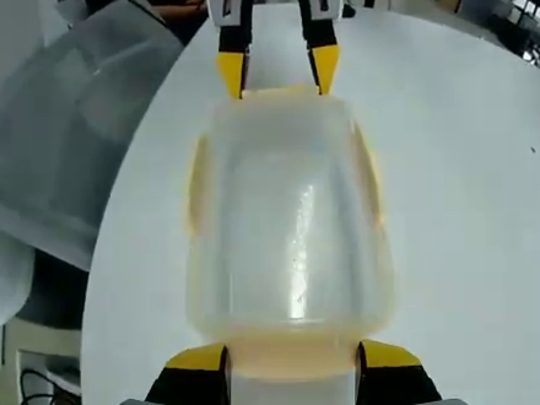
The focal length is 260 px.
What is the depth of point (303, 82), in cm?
31.2
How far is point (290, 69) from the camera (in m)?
0.33
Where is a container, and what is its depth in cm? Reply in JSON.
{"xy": [291, 280], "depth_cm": 17.1}
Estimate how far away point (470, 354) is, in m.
0.17
